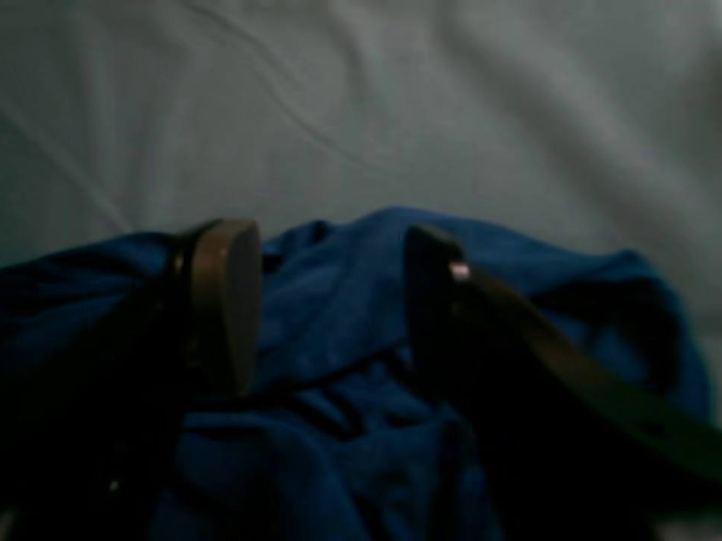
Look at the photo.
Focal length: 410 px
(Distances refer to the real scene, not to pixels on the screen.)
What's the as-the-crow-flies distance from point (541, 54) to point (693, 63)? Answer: 7.5 centimeters
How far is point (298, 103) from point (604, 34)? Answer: 17.8 centimeters
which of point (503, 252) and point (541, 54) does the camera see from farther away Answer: Point (541, 54)
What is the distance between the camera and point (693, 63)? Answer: 22.8 centimeters
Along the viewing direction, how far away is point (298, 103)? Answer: 25.7 centimeters
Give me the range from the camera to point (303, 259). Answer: 20.2 centimeters
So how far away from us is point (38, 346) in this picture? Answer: 22.4 centimeters
